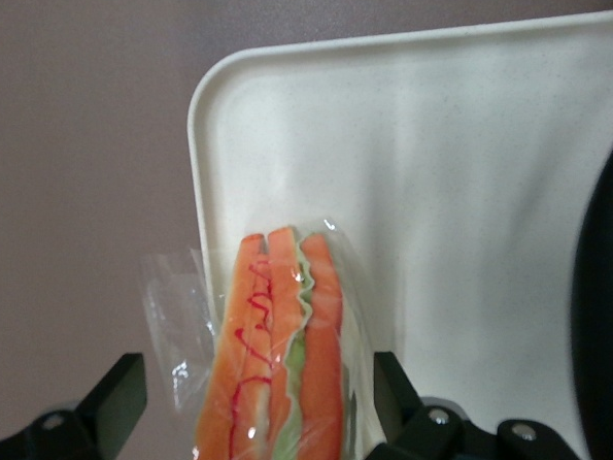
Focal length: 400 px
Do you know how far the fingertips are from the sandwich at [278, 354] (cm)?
2.0
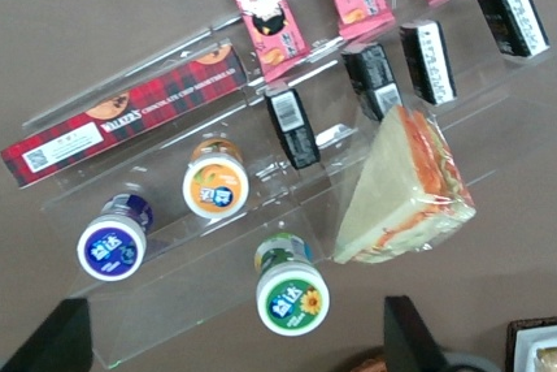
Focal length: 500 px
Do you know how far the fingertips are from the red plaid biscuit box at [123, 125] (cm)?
34.0
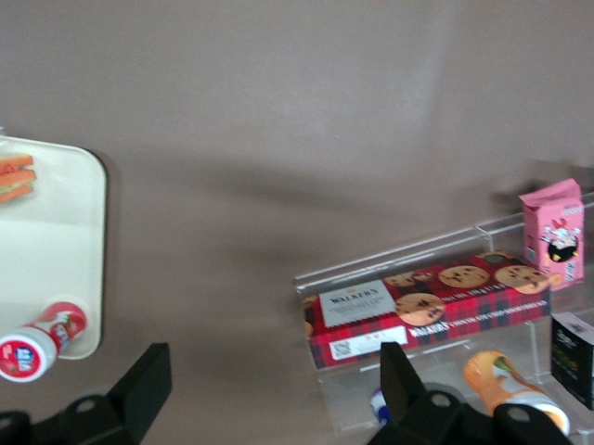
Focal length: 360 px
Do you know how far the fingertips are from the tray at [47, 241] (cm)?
39.8
